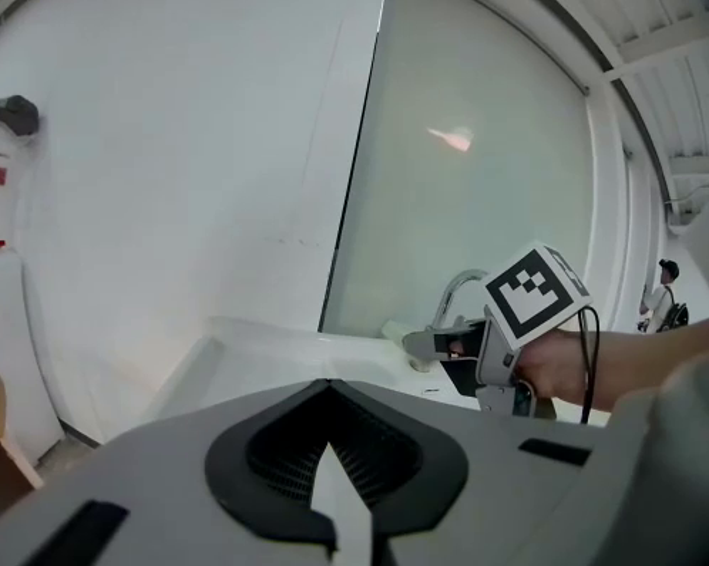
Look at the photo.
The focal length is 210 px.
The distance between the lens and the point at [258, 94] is 34 centimeters.
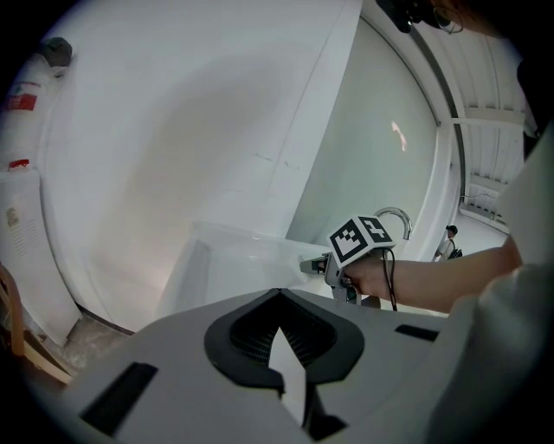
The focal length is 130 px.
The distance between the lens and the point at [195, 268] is 21 centimeters.
